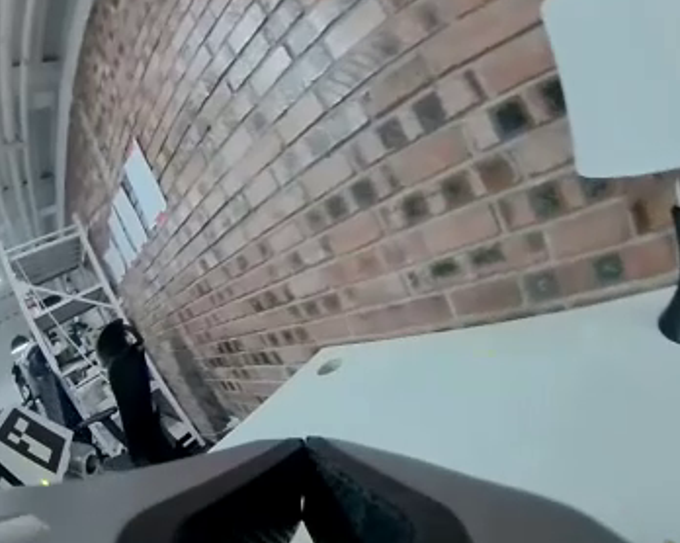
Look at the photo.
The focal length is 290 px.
From where this photo was taken, how far away is the spot at column 245, row 43? Answer in a sentence. Answer: From the viewpoint of this photo, the spot at column 245, row 43 is 20.6 in away.
Camera distance of the spot at column 59, row 84? Answer in a sentence. Answer: The photo places the spot at column 59, row 84 at a depth of 48.2 in.
Tell me: the spot at column 278, row 250 or the spot at column 411, row 43, which is nearer the camera? Answer in a sentence. Answer: Of the two, the spot at column 278, row 250 and the spot at column 411, row 43, the one nearest the camera is the spot at column 411, row 43.
